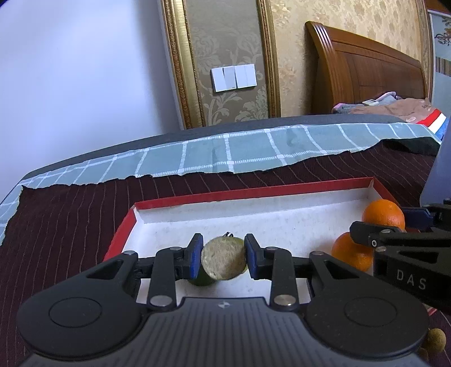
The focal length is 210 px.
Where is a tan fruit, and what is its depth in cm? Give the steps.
Pixel: (223, 258)
Edge pixels: (219, 236), (227, 280)
Size in pixels = sqrt((227 - 219)^2 + (280 - 236)^2) = 45 px
Real size: about 3.0 cm
Depth = focal length * real size / size in pixels = 210 * 3.0 / 45 = 14.0 cm
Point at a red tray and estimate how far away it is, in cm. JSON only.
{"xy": [253, 194], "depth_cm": 24.1}
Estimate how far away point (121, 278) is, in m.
0.069
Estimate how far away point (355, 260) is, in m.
0.149
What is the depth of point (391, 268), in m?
0.076
